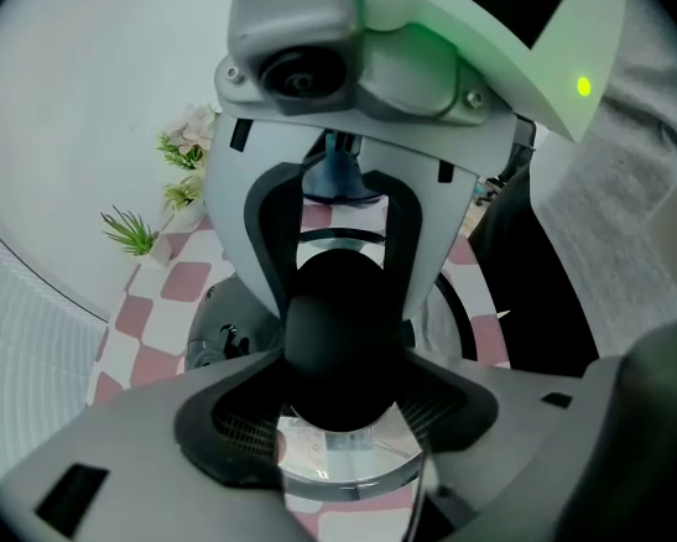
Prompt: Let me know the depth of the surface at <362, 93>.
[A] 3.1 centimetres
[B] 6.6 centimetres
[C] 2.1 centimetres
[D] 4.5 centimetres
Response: D

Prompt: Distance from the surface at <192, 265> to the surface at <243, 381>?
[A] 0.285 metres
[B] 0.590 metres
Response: A

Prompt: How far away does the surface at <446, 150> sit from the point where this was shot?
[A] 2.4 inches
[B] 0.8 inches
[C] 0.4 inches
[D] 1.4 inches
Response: A

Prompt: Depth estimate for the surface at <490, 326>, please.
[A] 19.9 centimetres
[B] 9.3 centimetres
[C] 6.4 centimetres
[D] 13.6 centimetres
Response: A

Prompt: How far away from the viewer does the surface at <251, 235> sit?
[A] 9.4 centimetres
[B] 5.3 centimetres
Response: A

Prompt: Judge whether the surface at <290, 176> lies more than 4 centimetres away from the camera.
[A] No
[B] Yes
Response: B

